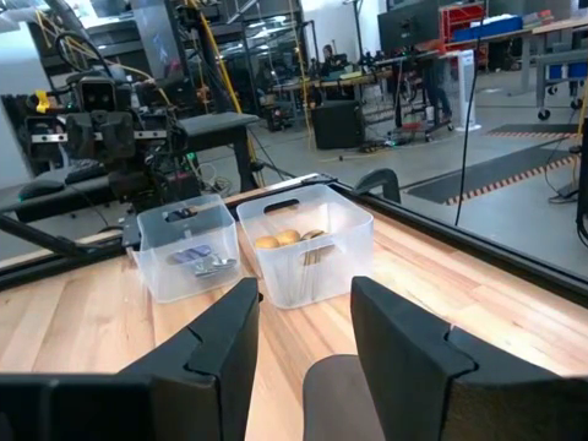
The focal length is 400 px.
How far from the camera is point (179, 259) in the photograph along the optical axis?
501 mm

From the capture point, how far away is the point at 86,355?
442 mm

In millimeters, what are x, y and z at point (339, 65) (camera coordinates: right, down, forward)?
(546, -1873, 4830)

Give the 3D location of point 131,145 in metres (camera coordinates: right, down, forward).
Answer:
(-0.227, -0.105, 0.541)

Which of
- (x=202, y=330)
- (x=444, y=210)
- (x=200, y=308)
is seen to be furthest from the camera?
(x=444, y=210)

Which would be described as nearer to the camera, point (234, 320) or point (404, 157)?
point (234, 320)

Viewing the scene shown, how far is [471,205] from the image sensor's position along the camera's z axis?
9.019 feet

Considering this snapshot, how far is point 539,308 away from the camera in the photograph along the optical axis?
1.302ft

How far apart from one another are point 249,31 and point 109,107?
4761mm

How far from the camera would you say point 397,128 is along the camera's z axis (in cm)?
478.6

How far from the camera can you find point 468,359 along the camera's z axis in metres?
0.064

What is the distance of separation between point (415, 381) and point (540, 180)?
3.387 m

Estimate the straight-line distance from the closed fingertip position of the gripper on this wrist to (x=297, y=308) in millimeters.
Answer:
365

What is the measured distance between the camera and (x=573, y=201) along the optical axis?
8.320 ft

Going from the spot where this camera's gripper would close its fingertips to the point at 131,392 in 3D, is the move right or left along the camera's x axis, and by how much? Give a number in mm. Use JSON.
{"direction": "left", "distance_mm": 18}

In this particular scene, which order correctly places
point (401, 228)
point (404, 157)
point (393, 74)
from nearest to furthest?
1. point (401, 228)
2. point (404, 157)
3. point (393, 74)

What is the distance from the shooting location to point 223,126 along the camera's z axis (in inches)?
45.06

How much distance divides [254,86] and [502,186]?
10.221 feet

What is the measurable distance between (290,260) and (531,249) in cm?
206.5

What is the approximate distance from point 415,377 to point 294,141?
5.257m

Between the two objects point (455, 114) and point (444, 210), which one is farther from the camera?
point (455, 114)

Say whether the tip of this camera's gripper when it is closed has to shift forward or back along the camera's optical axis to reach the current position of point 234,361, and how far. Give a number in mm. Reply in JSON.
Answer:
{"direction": "back", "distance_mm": 42}

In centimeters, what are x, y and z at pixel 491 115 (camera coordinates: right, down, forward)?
(235.1, -125.0, 485.0)

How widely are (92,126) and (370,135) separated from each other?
4664mm

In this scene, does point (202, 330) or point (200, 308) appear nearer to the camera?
point (202, 330)

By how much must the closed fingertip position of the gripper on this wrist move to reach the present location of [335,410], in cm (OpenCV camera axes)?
(2.8, 13.5, 21.1)

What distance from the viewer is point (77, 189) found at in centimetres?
100.7
